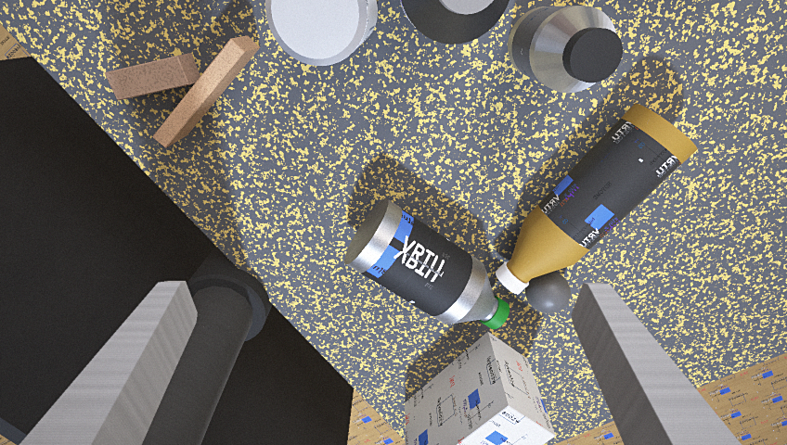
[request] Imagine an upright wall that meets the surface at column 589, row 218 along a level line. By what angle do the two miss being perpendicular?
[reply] 13°
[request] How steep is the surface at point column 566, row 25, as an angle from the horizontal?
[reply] 58°
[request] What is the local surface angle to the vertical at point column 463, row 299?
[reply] 73°
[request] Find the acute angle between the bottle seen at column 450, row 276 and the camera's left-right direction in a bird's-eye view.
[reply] 36°
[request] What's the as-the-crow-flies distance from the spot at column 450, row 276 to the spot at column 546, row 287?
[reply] 4.1 inches
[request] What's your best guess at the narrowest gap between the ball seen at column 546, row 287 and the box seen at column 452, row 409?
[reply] 2.5 inches
